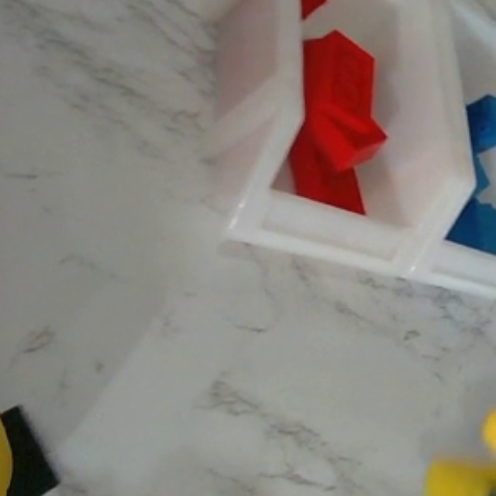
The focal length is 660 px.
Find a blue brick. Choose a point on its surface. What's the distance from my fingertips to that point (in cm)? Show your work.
Where the fingertips would meet: at (336, 439), depth ≈ 9.5 cm
Blue brick: at (490, 128), depth ≈ 46.6 cm
Forward = object depth - fingertip depth = 46.6 - 9.5 = 37.1 cm
Right of the fingertips ≈ 11.3 cm
Down from the fingertips ≈ -10.6 cm
Straight-line distance = sqrt(forward^2 + right^2 + down^2) = sqrt(37.1^2 + 11.3^2 + (-10.6)^2) = 40.2 cm
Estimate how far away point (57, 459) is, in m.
0.25
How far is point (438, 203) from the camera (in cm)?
36.0
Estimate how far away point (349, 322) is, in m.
0.38
